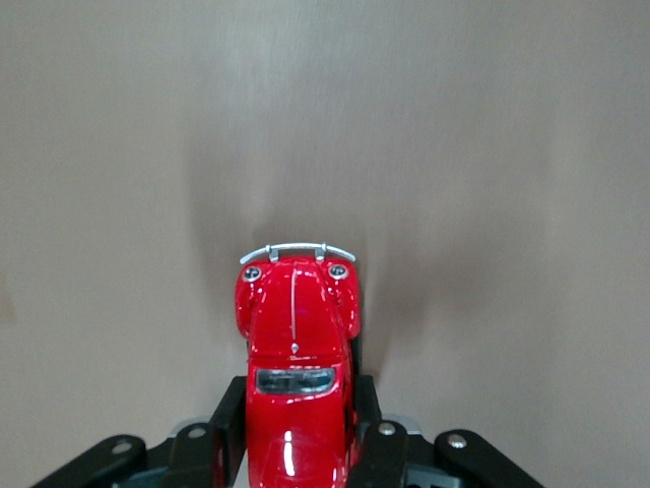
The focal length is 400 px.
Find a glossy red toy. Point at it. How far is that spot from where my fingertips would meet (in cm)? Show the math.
Where the fingertips would meet: at (303, 397), depth ≈ 16.4 cm
Glossy red toy: at (297, 302), depth ≈ 13.3 cm
Forward = object depth − fingertip depth = 13.3 − 16.4 = -3.1 cm
Right of the fingertips ≈ 0.0 cm
Down from the fingertips ≈ -4.4 cm
Total distance = √(forward² + right² + down²) = √((-3.1)² + 0.0² + (-4.4)²) = 5.4 cm
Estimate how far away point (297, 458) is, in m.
0.13
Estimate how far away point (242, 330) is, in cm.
14.1
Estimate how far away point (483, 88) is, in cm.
14.5
